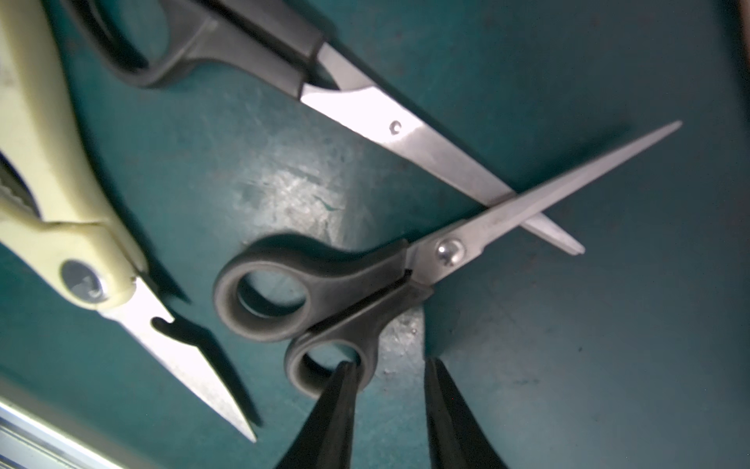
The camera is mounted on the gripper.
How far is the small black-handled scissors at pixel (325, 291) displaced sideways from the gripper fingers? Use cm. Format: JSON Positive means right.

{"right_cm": -1.8}

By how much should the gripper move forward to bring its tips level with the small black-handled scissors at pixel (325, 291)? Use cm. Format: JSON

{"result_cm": 0.6}

